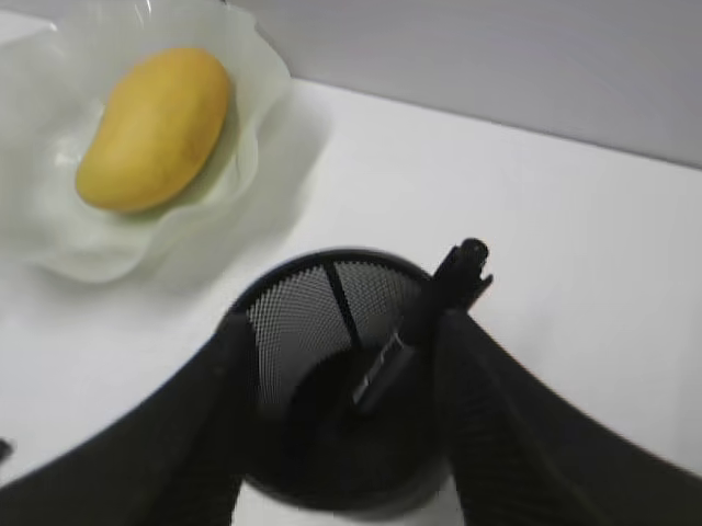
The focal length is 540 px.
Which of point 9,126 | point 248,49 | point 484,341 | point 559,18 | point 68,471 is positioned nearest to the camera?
point 68,471

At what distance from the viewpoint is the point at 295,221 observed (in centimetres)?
30.8

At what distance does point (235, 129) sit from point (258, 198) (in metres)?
0.060

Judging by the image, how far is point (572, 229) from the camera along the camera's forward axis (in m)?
0.280

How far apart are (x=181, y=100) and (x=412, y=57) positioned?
5.40 inches

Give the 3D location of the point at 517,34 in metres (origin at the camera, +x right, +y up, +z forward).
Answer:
(0.082, 0.105, 0.272)

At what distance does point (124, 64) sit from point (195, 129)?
0.114 metres

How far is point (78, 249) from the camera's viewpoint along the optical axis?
0.317 m

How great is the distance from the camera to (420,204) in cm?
30.1

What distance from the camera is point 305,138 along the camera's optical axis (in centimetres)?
33.7

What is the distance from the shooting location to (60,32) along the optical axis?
1.224 ft

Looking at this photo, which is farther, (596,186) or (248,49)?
(248,49)

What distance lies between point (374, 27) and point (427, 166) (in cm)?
8.5

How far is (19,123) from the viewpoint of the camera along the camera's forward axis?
35.9cm

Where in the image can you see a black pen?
(439, 296)

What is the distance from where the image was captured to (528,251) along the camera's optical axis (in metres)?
0.276

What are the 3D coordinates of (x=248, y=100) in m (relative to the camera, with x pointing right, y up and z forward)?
(-0.063, 0.086, 0.325)

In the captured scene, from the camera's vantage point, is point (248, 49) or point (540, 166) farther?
point (248, 49)
